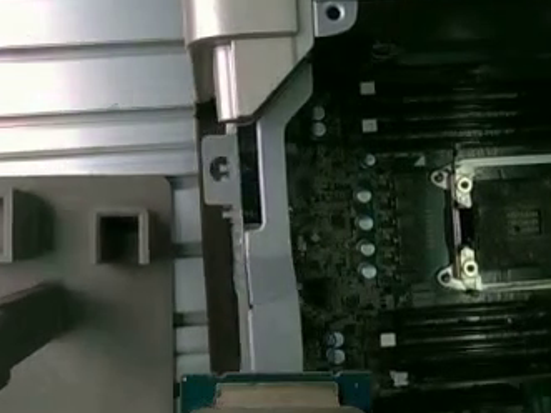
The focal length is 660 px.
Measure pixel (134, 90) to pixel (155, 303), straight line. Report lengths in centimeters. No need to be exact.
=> Approximately 12 centimeters.
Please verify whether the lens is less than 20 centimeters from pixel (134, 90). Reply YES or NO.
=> NO.
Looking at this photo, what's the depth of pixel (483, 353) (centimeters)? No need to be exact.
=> Approximately 37 centimeters.
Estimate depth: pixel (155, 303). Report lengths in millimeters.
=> Approximately 374 millimeters.
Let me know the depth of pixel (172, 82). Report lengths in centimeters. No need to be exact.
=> Approximately 38 centimeters.
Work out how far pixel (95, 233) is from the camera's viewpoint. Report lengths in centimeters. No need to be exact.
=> Approximately 33 centimeters.
